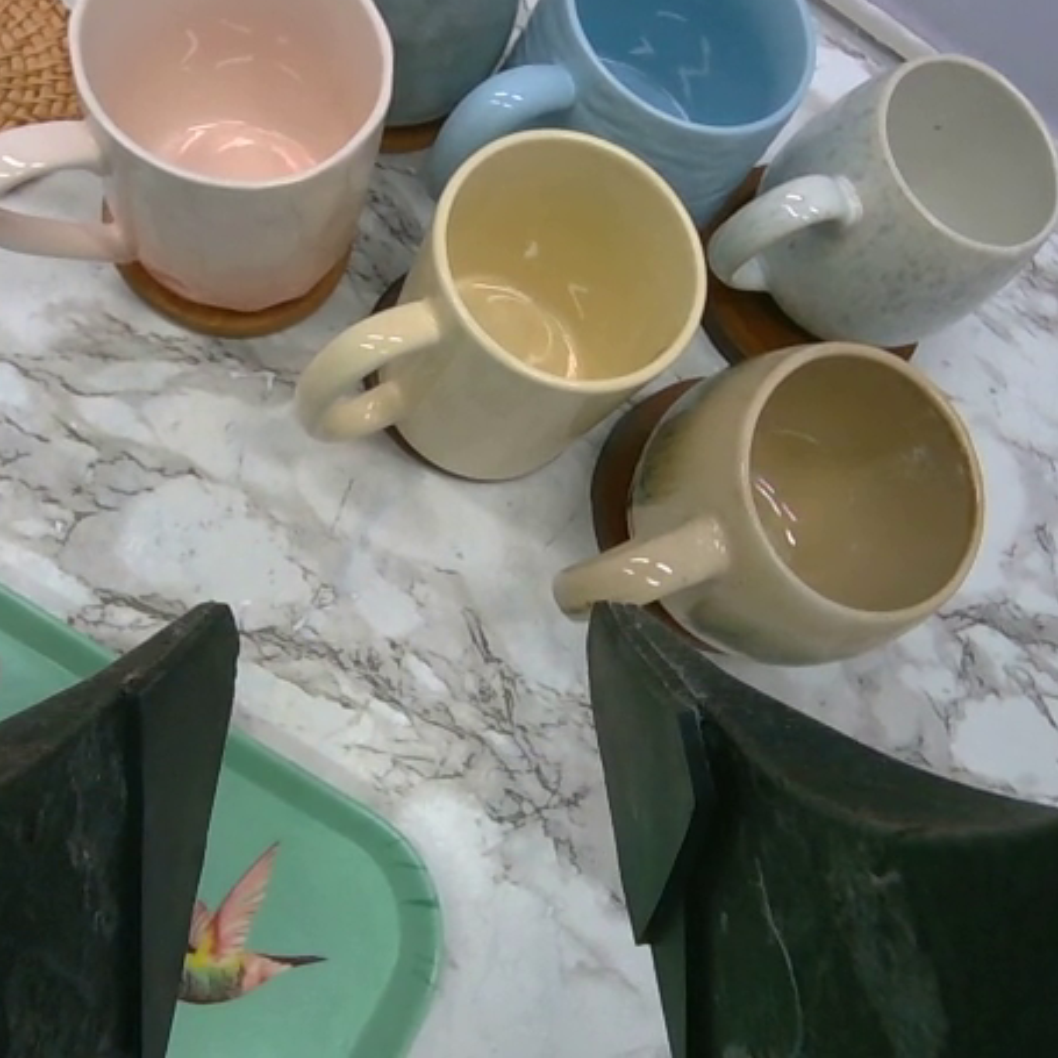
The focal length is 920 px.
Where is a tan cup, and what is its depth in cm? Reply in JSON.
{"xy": [808, 503], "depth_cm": 33.5}
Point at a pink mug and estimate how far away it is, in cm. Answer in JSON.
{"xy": [229, 61], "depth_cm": 29.5}
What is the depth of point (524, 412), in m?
0.269
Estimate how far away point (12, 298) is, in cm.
31.7
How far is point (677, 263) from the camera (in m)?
0.271
